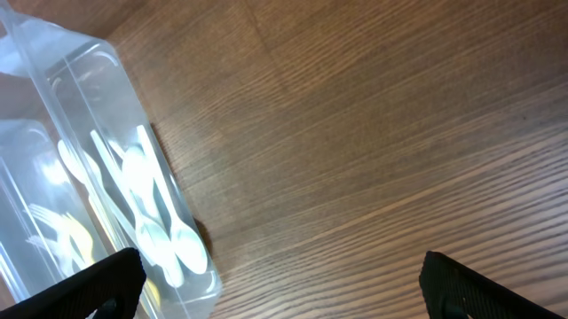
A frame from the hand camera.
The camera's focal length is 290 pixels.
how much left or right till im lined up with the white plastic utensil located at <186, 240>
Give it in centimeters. Left 10.2cm
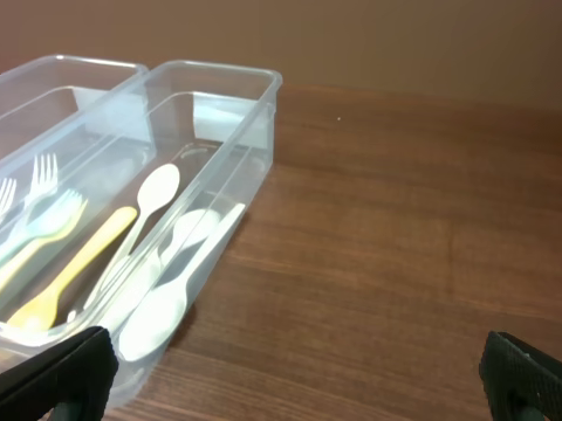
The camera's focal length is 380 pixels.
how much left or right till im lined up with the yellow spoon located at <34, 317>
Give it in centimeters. Left 18.5cm
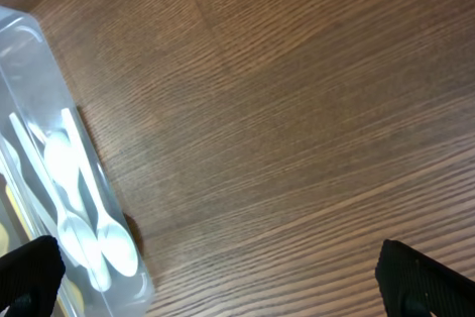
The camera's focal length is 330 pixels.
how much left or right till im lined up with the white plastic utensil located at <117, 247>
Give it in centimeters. Left 9.7cm
